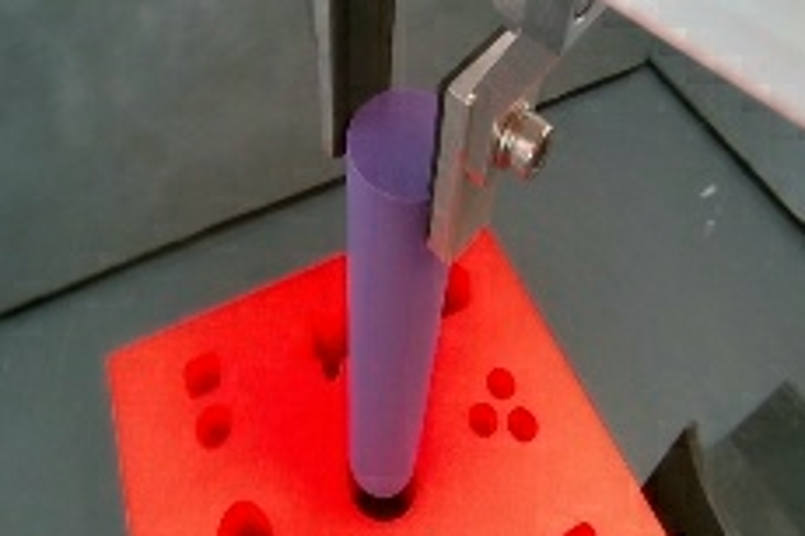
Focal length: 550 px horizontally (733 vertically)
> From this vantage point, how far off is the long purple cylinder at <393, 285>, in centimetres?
~15.6 centimetres
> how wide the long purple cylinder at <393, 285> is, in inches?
~1.1 inches
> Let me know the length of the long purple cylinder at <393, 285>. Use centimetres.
~14.3 centimetres
